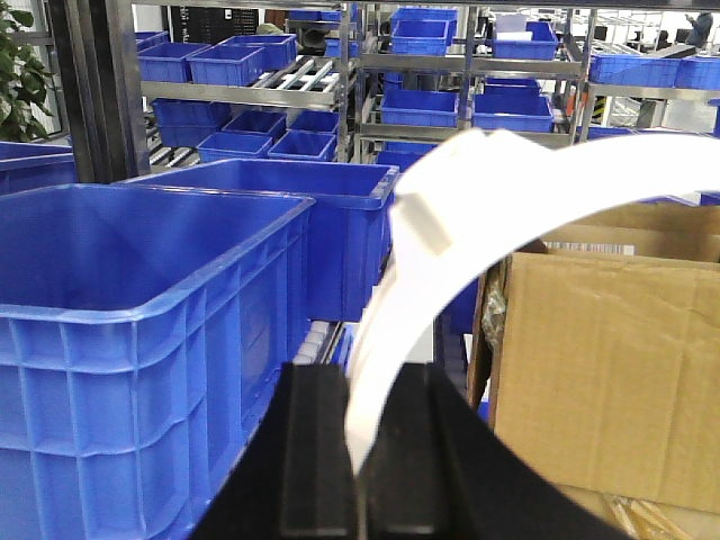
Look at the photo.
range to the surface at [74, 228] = 67.2cm
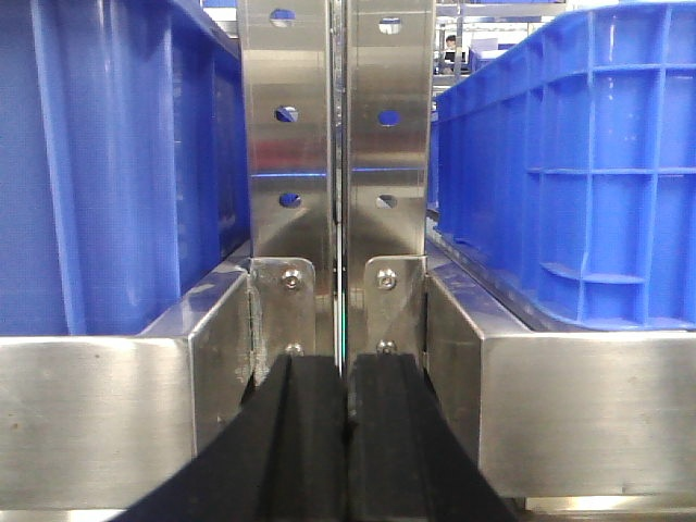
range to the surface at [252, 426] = 8.4cm
